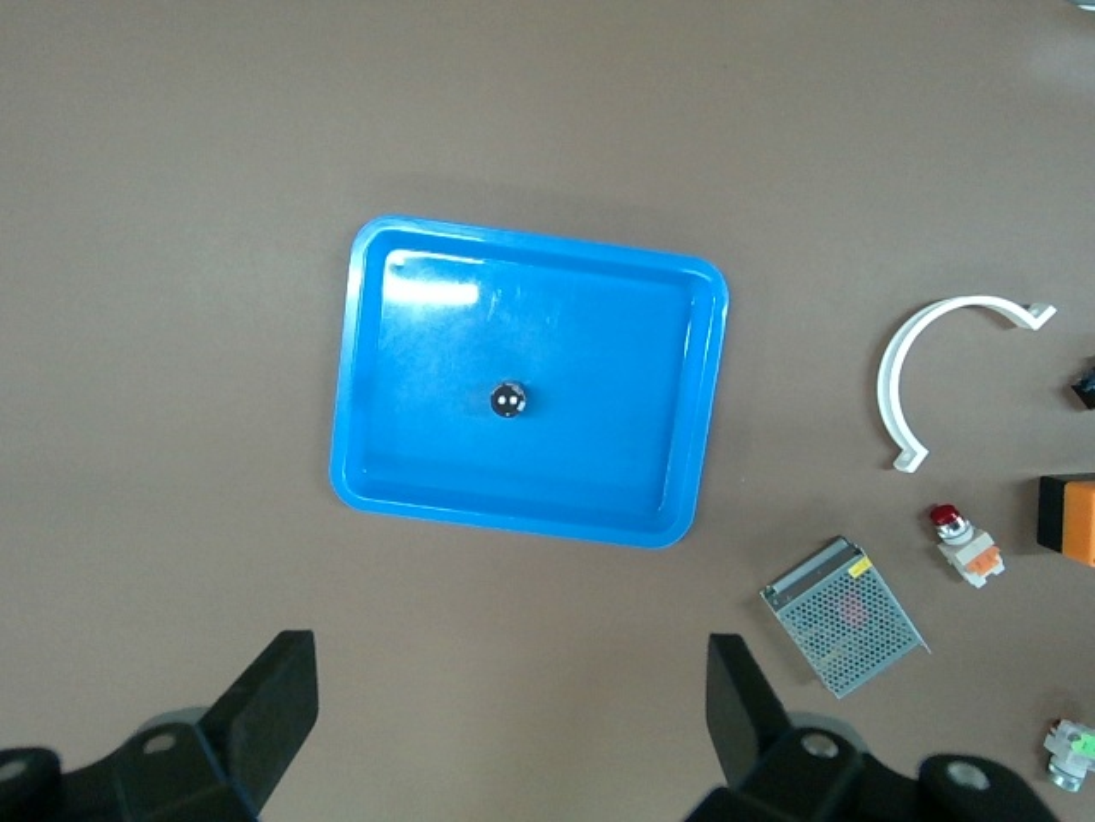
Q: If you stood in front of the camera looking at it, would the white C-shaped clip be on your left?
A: Yes
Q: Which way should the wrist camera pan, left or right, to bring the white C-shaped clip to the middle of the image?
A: Right
